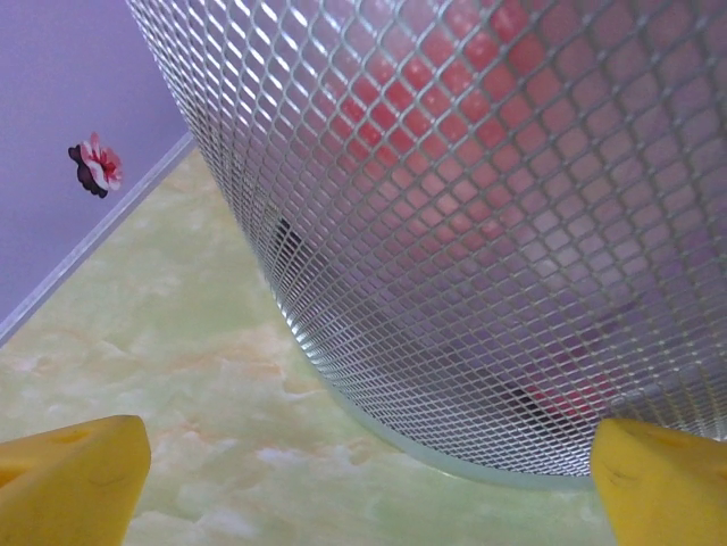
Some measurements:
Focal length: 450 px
Depth reading at the spot at (702, 481), in meters?
Answer: 0.065 m
In this picture, how far from the camera is the spot at (452, 336), in meters?
Answer: 0.090 m
Find the depth of the spot at (303, 528). I need it in meters.
Answer: 0.143 m
